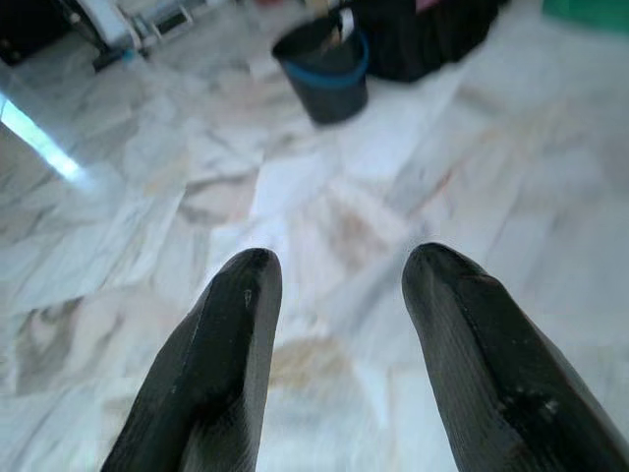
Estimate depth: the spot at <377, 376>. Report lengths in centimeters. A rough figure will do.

84 centimeters

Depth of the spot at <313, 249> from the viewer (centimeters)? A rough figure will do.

108 centimeters

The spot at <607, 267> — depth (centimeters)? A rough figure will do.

83 centimeters

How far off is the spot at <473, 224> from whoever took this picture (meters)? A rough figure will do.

0.97 meters

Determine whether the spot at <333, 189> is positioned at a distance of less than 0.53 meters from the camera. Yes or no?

no

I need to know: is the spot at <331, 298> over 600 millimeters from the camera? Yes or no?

yes

